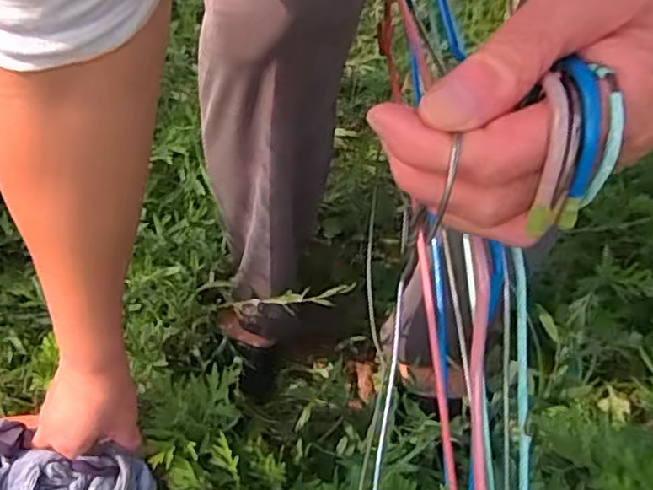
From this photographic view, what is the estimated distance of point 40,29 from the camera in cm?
25.2

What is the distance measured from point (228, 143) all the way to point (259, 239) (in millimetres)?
104

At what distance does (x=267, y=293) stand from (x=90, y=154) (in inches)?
13.94

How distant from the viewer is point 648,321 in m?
0.838

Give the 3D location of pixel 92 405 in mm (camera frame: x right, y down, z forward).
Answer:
(-168, 115, 429)

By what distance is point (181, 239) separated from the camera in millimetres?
662

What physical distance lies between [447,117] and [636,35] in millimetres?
57

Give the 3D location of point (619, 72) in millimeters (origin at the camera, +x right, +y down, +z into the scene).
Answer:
(85, -51, 231)

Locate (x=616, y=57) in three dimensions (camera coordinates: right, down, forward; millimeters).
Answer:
(85, -55, 232)

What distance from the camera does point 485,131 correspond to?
0.769 ft

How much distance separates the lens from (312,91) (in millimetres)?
489

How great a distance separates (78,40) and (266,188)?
277 millimetres

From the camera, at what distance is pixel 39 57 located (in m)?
0.265

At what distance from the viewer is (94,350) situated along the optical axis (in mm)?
402

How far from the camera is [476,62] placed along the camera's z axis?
234 mm

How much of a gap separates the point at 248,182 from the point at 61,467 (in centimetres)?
27.7

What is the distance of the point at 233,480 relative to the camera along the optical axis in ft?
1.715

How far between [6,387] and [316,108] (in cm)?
41.6
